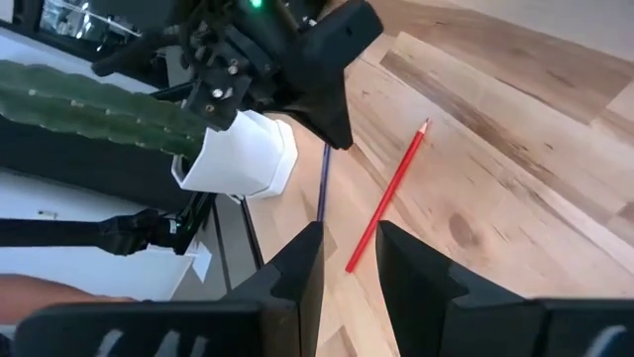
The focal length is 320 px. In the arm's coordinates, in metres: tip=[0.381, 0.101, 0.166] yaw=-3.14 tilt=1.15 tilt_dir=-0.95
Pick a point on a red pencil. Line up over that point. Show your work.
Red pencil: at (419, 137)
Going straight down, the gripper lands at: (553, 285)
Gap right in the image ≈ -0.072 m
Gap up in the image ≈ 0.148 m
Image right, in the arm's axes = (cos(yaw), sin(yaw)) = (cos(-3.14), sin(-3.14)) = (-1.000, -0.002)
Image up, in the arm's axes = (-sin(yaw), cos(yaw)) = (0.002, -1.000)
Move = gap right · image right + gap up · image up = -0.072 · (-1.000, -0.002) + 0.148 · (0.002, -1.000) = (0.072, -0.148) m
Target = tip + move = (0.381, 0.101) + (0.072, -0.148) = (0.453, -0.047) m
Length of the move = √(0.072² + (-0.148)²) = 0.165 m
Lined up to begin with (within 0.02 m)? 0.165 ≥ 0.02, so no
